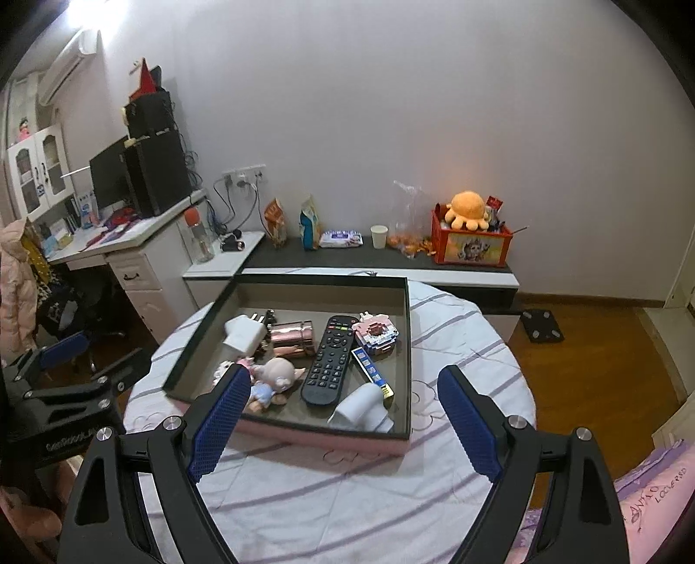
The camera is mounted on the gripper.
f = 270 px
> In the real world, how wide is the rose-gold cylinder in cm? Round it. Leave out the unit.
5
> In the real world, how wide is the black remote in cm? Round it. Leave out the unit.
4
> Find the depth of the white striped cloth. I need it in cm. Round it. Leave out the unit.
20
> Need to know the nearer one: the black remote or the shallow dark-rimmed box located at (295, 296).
black remote
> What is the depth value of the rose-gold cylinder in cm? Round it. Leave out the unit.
33
